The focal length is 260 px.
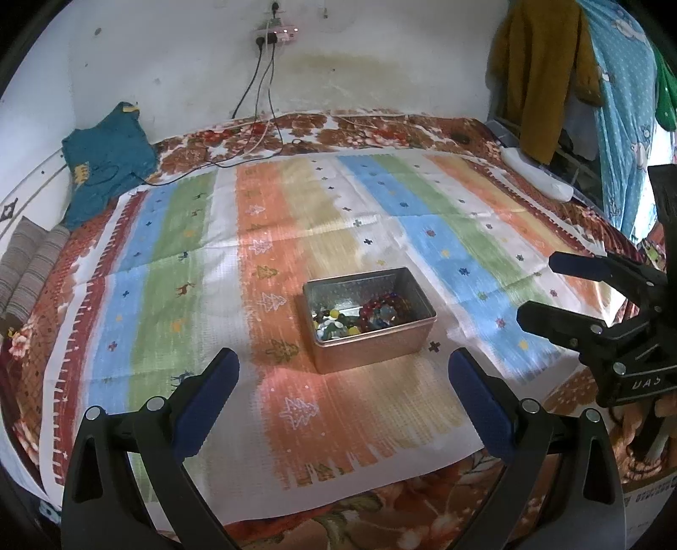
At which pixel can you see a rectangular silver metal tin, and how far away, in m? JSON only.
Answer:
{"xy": [369, 313], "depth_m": 0.352}

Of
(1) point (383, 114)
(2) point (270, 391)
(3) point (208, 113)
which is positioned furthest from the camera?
(1) point (383, 114)

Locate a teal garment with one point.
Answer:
[106,165]

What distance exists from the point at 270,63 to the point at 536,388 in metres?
1.276

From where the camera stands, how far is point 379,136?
924 millimetres

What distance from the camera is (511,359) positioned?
0.300 meters

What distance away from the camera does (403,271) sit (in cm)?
34.2

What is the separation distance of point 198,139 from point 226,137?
0.125 m

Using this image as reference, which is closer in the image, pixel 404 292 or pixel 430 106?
pixel 404 292

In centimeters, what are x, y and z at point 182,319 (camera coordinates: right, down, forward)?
(-23.3, 5.9, 32.3)

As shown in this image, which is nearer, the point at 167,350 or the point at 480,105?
the point at 167,350

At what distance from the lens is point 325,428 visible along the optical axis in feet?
0.778

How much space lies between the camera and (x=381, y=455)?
0.206m

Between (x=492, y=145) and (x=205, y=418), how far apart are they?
1.392 meters

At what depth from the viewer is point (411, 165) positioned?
30.59 inches

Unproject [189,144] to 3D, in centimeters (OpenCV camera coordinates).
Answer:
(-59.6, -52.3, 78.3)

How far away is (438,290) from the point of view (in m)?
0.395

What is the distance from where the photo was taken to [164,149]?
75.4 cm

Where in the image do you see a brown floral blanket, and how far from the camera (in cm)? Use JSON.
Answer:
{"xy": [381, 131], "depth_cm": 94.0}

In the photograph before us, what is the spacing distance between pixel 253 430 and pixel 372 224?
41.8 centimetres

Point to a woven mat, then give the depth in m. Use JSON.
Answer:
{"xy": [381, 220], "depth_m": 0.520}
